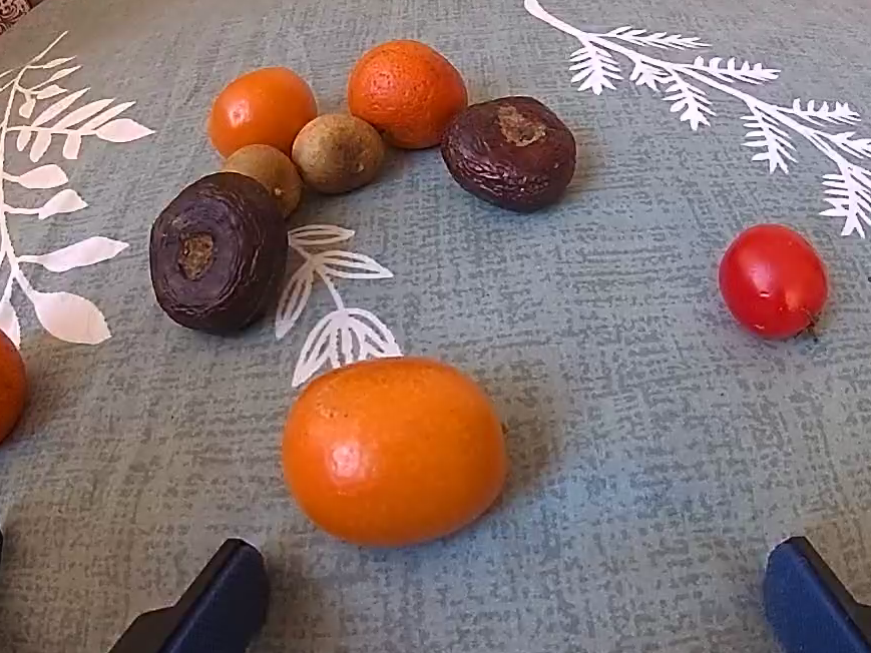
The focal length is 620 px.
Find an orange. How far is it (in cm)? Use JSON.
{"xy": [391, 448], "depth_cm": 9.9}
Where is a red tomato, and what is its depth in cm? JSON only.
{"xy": [769, 276], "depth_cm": 13.2}
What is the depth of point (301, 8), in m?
0.283
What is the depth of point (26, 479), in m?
0.122
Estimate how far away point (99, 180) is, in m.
0.201
